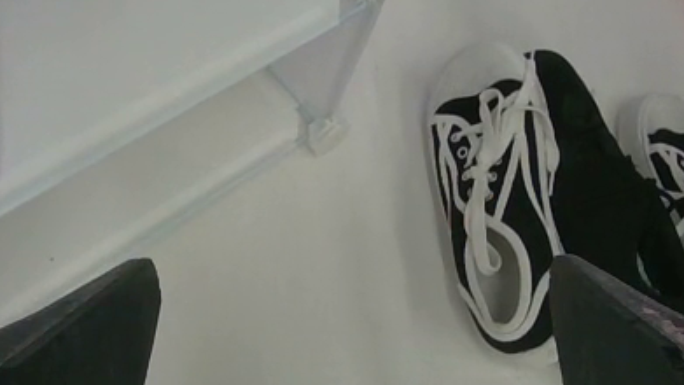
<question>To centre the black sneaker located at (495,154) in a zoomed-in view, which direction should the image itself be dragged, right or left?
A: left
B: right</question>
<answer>A</answer>
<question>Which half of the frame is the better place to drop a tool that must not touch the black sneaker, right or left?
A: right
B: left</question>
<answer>B</answer>
